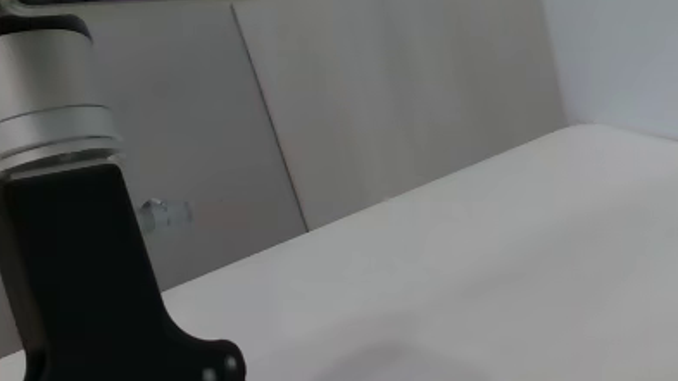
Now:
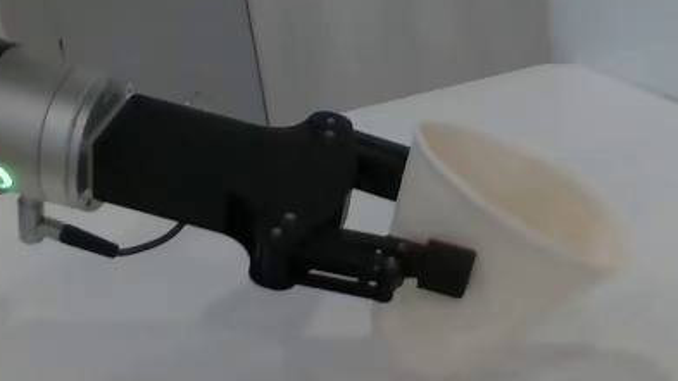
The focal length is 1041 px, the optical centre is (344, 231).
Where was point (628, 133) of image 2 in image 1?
[655, 180]
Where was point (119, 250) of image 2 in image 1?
hidden
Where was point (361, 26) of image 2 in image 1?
[382, 118]
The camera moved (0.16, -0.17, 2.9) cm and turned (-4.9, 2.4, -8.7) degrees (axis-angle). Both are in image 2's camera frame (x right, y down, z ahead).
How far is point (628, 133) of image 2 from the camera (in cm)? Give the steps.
Match in image 1: (655, 180)
Lens distortion: small
Corrected for the turn = (655, 180) rotated by (4.9, -2.4, 8.7) degrees = (621, 136)
Disparity in x = 621 − 628 = -7 px, too small to triangulate
Depth by eye ≈ 68.8 cm
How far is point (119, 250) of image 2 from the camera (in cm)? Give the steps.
Match in image 1: hidden, so can't triangulate
Depth by eye ≈ 60.8 cm
